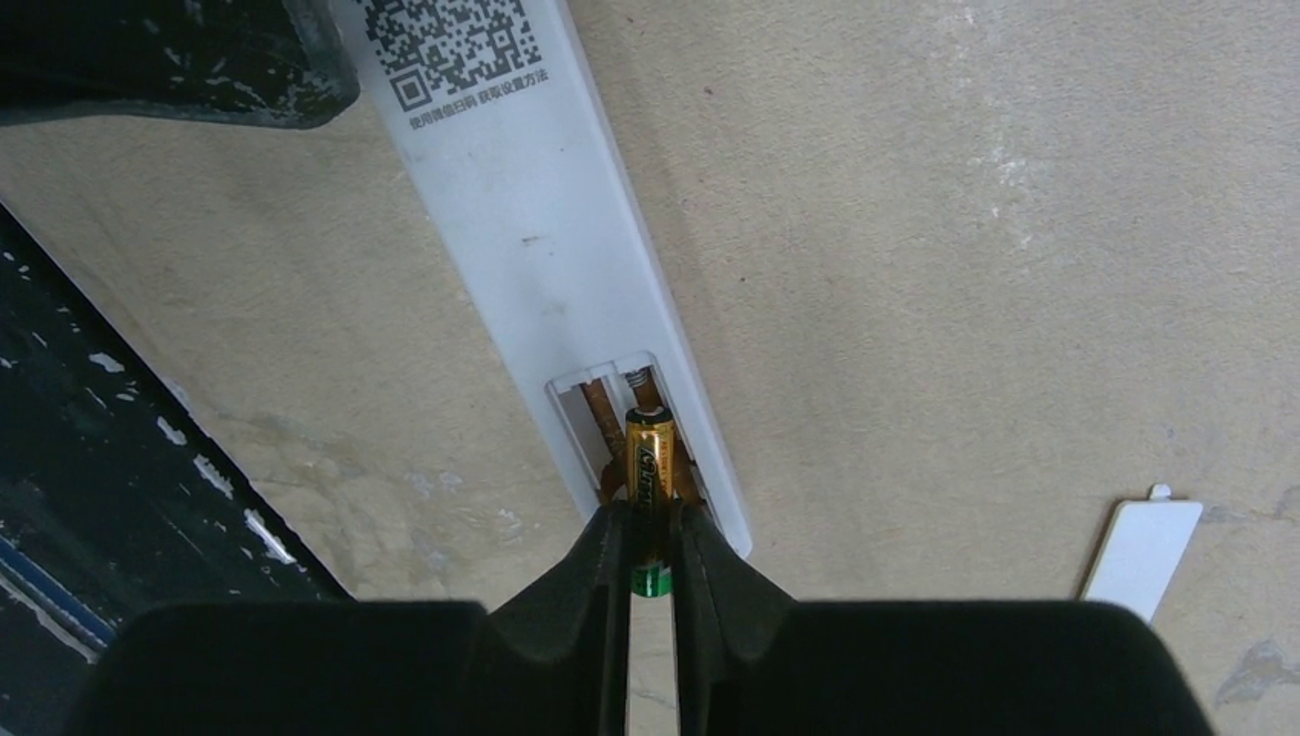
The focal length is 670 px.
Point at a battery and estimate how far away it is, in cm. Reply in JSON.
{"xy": [652, 428], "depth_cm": 14.0}
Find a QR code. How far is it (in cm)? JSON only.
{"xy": [453, 42], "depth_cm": 10.6}
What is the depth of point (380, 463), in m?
0.168
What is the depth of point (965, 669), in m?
0.032
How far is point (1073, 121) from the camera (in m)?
0.135
